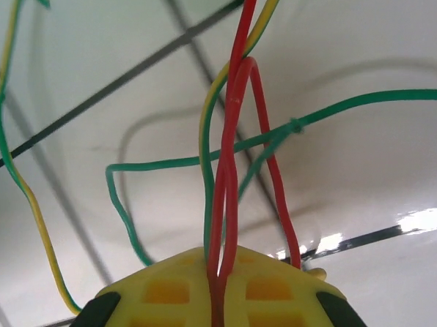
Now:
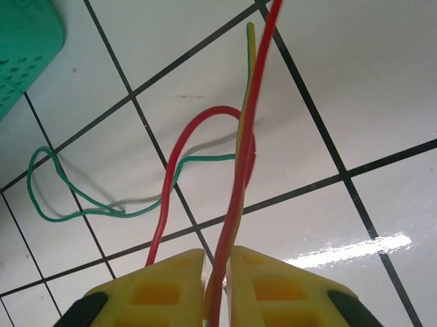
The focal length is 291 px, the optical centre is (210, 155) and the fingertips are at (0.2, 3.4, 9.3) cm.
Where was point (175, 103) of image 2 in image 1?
[87, 157]
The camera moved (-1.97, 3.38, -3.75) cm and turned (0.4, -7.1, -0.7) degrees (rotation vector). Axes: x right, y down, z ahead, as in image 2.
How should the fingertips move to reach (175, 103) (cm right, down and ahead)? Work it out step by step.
In image 1: (87, 157)
Lens distortion: small
Corrected for the turn = (87, 157) rotated by (-0.4, 7.1, 0.7) degrees = (128, 158)
Disparity in y = 158 - 103 = 55 px
Pixels from centre = 158 - 155 = 3 px
Depth = (focal length × move down - pixels from centre × move ahead) / disparity = (291 × 3.38 - 3 × (-3.75)) / 55 = (983.58 - (-11.25)) / 55 = 994.83 / 55 = 18.1 cm
Right of the camera = (x - centre x) × depth / focal length = (175 - 210) × 18.1 / 291 = -2.2 cm
Down from the camera = (y - centre y) × depth / focal length = (103 - 155) × 18.1 / 291 = -3.2 cm
Offset = (right, down, depth) - fingertips = (-2.2, -3.2, 18.1) - (0.2, 3.4, 9.3) = (-2.4, -6.6, 8.8) cm
Between the fingers? no
